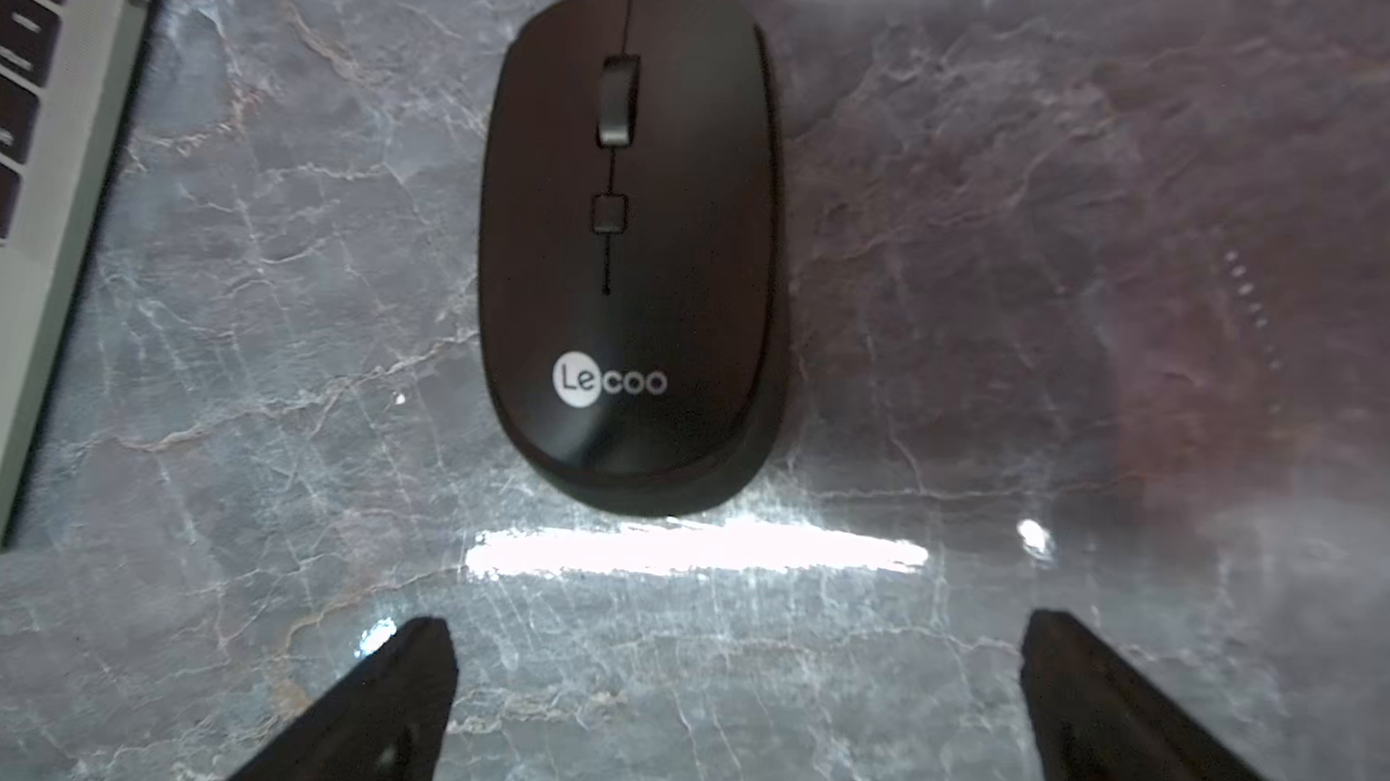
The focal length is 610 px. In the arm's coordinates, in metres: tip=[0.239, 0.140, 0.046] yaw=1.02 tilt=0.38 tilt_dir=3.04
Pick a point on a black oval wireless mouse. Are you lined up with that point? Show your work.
Black oval wireless mouse: pixel (626, 231)
Spot straight below the gripper: (765, 517)
Offset right in the picture ~ -0.022 m
Offset up in the picture ~ 0.060 m
Picture right, in the arm's axes = (cos(yaw), sin(yaw)) = (cos(1.02), sin(1.02)) = (0.523, 0.852)
Picture up, in the arm's axes = (-sin(yaw), cos(yaw)) = (-0.852, 0.523)
Move = offset right * picture right + offset up * picture up = -0.022 * (0.523, 0.852) + 0.060 * (-0.852, 0.523) = (-0.063, 0.013) m
New position = tip + move = (0.239, 0.140) + (-0.063, 0.013) = (0.176, 0.153) m
Length of the move = sqrt((-0.063)**2 + 0.013**2) = 0.064 m
Lined up (within 0.02 m)? 0.064 >= 0.02, so no
